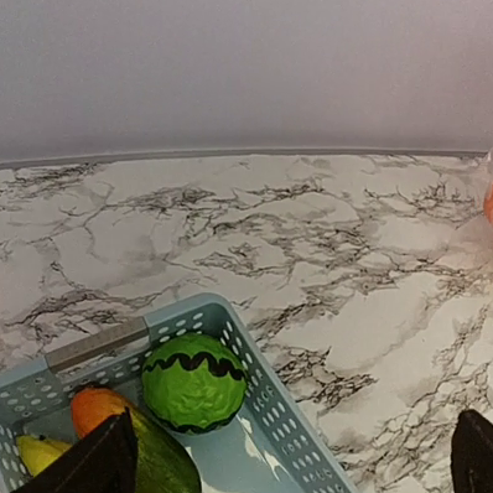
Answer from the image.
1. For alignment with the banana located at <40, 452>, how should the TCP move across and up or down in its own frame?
0.176 m left; 0.155 m down.
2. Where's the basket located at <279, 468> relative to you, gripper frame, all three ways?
0.010 m left; 0.232 m down; 0.135 m forward.
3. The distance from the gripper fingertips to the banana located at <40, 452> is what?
0.247 m.
